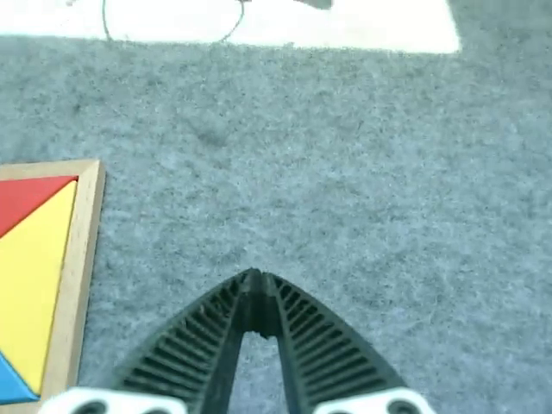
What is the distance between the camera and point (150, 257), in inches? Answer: 7.2in from the camera.
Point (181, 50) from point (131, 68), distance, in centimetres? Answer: My estimate is 3.2cm.
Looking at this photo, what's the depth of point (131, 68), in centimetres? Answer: The depth is 23.7cm.
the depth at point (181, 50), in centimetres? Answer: It's 24.5cm away.
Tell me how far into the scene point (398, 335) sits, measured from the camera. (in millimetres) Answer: That's 166mm.
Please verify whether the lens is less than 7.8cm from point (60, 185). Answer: Nope
